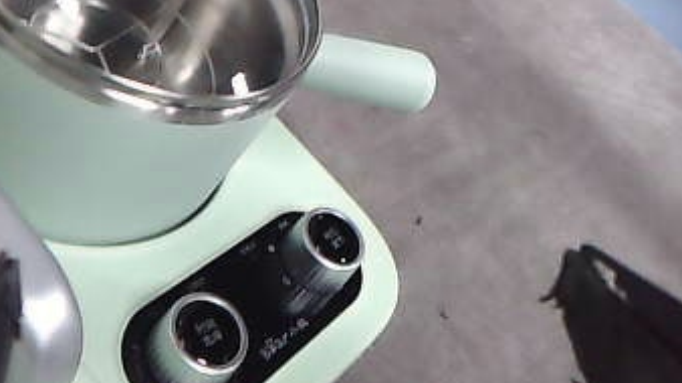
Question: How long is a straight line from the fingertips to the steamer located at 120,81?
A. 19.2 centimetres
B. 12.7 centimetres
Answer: A

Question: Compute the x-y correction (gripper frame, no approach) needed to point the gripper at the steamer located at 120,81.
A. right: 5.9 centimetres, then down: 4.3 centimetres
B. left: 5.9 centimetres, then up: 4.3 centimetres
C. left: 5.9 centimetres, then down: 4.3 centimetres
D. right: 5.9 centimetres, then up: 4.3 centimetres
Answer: C

